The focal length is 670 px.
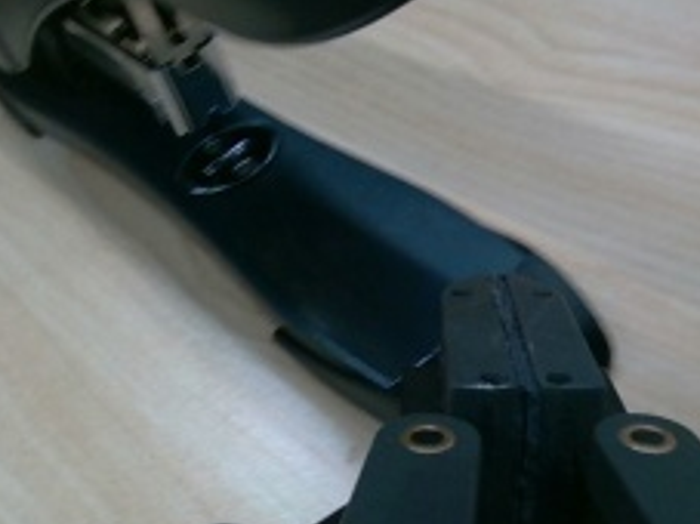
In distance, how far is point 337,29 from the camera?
0.251 ft

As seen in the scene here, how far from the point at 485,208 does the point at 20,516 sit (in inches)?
4.90

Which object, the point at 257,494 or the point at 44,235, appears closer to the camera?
the point at 257,494

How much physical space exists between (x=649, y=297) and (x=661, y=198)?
0.03 m

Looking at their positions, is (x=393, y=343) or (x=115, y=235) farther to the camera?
(x=115, y=235)

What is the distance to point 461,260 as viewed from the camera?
0.14 metres

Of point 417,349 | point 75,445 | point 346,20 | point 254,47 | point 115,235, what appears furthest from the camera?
point 254,47

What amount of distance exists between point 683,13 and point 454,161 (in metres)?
0.10

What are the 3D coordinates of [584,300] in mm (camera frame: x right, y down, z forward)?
(53, 9, 146)

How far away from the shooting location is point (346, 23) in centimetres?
7.5

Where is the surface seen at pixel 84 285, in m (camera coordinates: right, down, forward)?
(-0.068, 0.006, 0.184)

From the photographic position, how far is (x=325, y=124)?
0.21m

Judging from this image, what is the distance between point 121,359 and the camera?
0.541 ft

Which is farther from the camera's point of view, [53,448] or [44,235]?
[44,235]

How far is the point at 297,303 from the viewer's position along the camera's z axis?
5.76 inches

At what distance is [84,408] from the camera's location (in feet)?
0.52

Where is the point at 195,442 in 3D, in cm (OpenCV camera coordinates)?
(-3.2, 3.8, 14.6)

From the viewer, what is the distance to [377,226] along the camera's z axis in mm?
155

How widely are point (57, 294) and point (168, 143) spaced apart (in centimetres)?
4.8

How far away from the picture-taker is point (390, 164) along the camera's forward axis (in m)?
0.19

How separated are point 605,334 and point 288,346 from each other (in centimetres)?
6.9

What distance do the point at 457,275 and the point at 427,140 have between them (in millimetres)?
68

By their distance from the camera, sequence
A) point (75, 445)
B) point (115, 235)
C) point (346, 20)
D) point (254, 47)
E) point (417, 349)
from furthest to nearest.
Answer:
point (254, 47) → point (115, 235) → point (75, 445) → point (417, 349) → point (346, 20)
